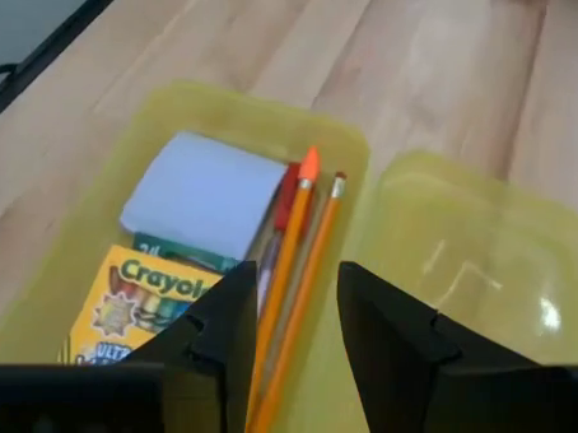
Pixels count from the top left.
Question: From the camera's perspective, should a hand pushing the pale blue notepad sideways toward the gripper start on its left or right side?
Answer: left

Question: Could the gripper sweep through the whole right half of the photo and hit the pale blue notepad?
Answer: no

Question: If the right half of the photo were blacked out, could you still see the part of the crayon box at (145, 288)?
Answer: yes

